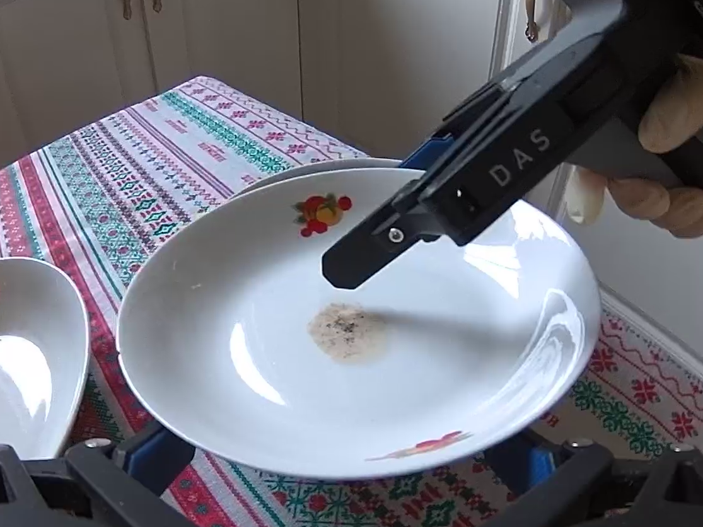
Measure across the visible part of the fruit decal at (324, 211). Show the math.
Actual size ≈ 2.9 cm
Edges: (296, 219), (352, 205)
Size in the image = √((352 − 296)² + (219 − 205)²) = 58 px
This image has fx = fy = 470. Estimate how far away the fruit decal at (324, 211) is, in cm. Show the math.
Distance from the camera = focal length × actual size ÷ size in the image = 470 × 2.9 ÷ 58 = 23.5 cm
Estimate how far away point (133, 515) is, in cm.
6.7
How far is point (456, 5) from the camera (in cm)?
64.5
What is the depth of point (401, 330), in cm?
17.6
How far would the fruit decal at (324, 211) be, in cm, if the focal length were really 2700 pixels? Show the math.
Distance from the camera = focal length × actual size ÷ size in the image = 2700 × 2.9 ÷ 58 = 135.0 cm
